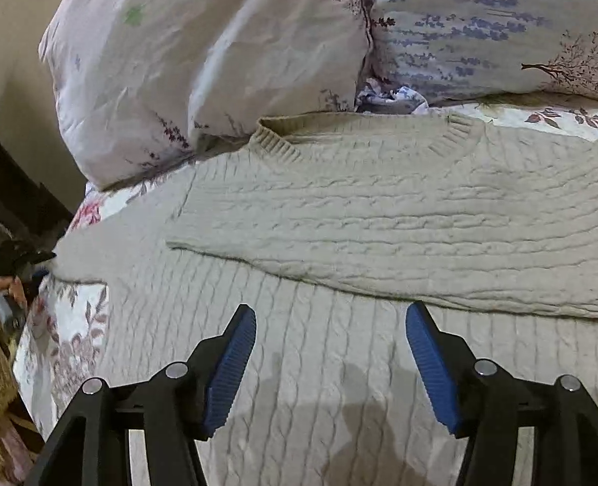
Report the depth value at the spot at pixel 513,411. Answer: 5.6 cm
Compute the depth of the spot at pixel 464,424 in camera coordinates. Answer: 6.1 cm
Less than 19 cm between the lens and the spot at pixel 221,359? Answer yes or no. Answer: Yes
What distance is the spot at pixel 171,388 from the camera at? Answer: 7.1 cm
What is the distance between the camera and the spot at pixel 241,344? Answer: 9.9 cm
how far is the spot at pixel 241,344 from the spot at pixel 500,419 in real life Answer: 7.0 cm
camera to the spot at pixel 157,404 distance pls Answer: 6.6 cm
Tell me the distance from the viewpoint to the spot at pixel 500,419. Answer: 5.5 cm
